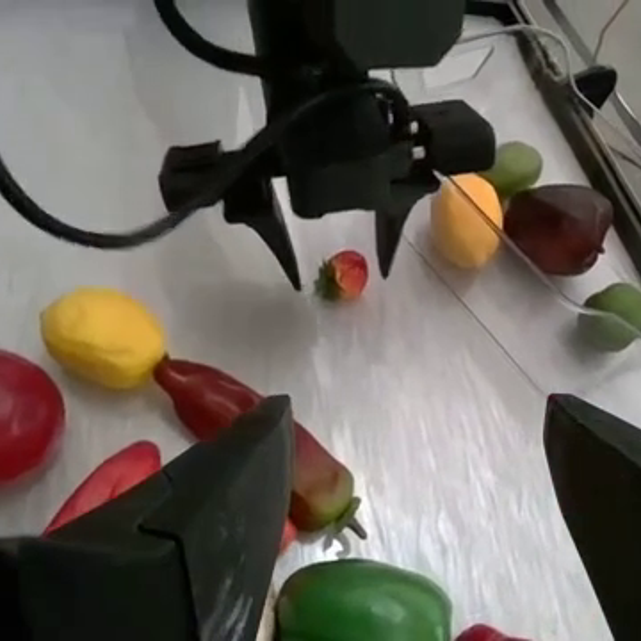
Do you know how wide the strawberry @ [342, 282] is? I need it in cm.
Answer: 3.2 centimeters
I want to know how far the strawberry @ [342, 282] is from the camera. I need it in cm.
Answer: 38.0 centimeters
